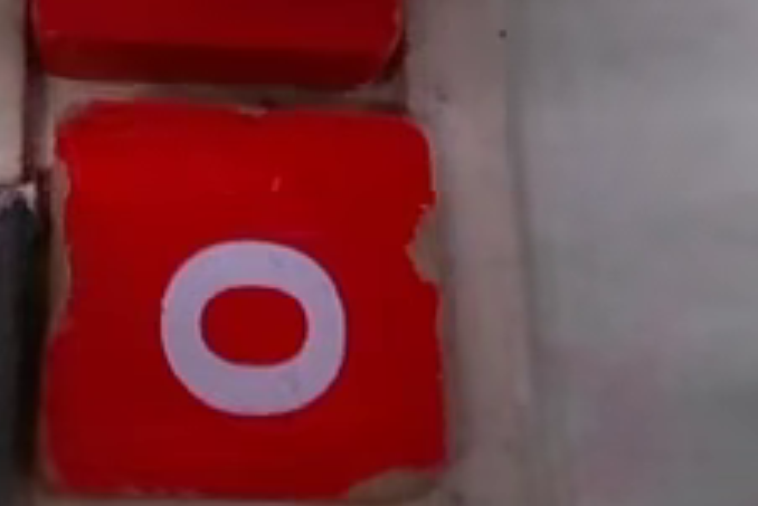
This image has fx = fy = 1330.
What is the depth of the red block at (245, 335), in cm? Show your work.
Actual size: about 3.0 cm
Opposite edges: (241, 498), (251, 112)
Size in the image = sqrt((251 - 241)^2 + (498 - 112)^2) = 386 px
Distance from the camera = focal length * actual size / size in the image = 1330 * 3.0 / 386 = 10.3 cm
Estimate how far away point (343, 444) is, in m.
0.101
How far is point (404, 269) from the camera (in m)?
0.105
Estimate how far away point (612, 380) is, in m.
0.113
